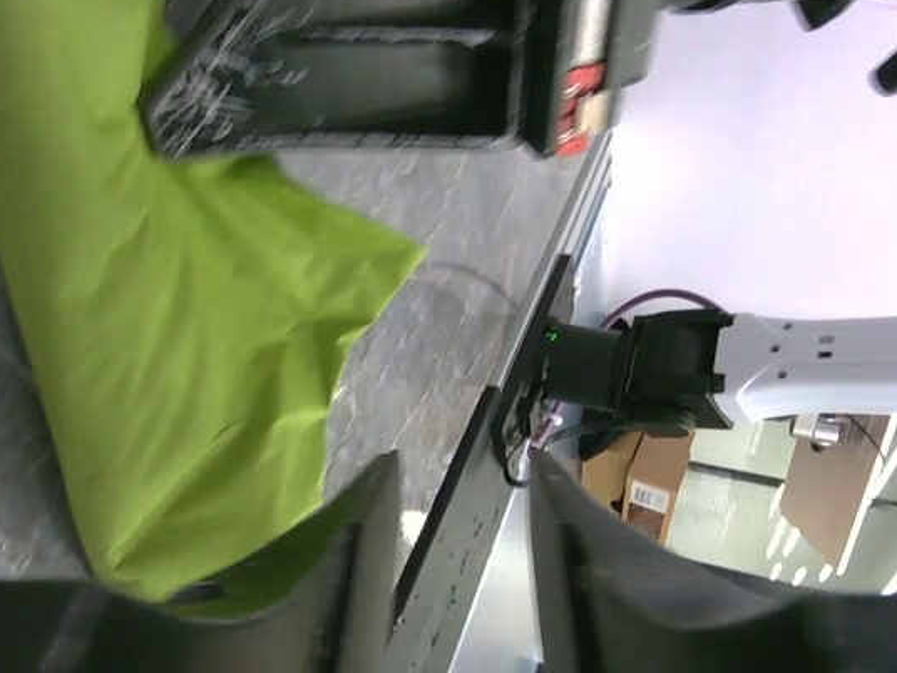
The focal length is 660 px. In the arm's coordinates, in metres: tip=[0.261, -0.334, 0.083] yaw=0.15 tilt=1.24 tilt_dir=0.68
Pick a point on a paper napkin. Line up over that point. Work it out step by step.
Paper napkin: pixel (176, 312)
Where the gripper would land: (195, 412)
Offset right in the image ≈ -0.002 m
Offset up in the image ≈ 0.029 m
Image right, in the arm's axes = (cos(yaw), sin(yaw)) = (cos(0.15), sin(0.15)) = (0.989, 0.149)
Image up, in the arm's axes = (-sin(yaw), cos(yaw)) = (-0.149, 0.989)
Move = offset right · image right + offset up · image up = -0.002 · (0.989, 0.149) + 0.029 · (-0.149, 0.989) = (-0.006, 0.028) m
New position = tip + move = (0.261, -0.334) + (-0.006, 0.028) = (0.255, -0.306) m
Length of the move = √((-0.006)² + 0.028²) = 0.029 m
Lined up before the move (within 0.02 m)? 0.029 ≥ 0.02, so no
